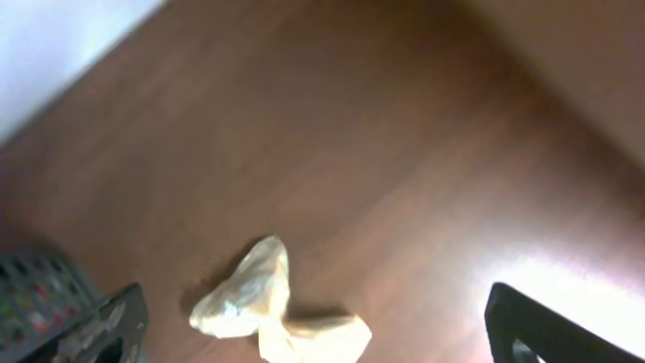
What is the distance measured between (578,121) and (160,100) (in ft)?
1.85

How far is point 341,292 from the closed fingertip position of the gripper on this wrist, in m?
0.34

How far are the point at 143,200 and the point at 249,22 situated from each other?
28.8 centimetres

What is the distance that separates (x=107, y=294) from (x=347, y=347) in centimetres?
32.0

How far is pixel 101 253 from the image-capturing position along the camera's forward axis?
435 mm

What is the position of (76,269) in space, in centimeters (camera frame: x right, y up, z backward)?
(-32.5, -11.9, -43.2)

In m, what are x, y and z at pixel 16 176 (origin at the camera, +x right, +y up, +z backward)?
(-0.425, 0.005, -0.455)

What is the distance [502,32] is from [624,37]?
0.14m

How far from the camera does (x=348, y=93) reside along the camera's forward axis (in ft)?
1.46

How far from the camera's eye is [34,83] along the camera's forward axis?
435 mm

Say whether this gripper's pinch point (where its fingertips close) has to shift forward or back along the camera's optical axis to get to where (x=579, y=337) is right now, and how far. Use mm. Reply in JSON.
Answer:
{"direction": "back", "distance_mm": 32}

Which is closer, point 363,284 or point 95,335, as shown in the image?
point 95,335

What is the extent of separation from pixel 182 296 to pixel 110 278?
103 mm

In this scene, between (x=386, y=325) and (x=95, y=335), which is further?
(x=386, y=325)

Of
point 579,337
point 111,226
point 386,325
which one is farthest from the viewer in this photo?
point 111,226

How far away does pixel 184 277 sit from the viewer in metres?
0.42

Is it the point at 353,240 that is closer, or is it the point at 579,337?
the point at 579,337

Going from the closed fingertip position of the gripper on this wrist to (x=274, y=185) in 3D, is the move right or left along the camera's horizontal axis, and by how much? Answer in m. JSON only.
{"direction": "left", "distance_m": 0.059}

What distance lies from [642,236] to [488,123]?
0.754 ft

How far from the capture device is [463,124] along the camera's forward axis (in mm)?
430

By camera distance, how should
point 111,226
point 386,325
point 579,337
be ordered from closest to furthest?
point 579,337 → point 386,325 → point 111,226

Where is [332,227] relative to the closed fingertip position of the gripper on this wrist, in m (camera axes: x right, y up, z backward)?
(0.016, -0.026, -0.328)

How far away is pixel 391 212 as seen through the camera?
0.42 meters

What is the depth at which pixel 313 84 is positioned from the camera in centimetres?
44.8

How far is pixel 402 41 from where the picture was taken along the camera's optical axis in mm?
449

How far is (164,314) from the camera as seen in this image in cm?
42.1

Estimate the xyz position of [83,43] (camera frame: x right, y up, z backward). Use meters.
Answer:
(-0.320, 0.185, -0.438)
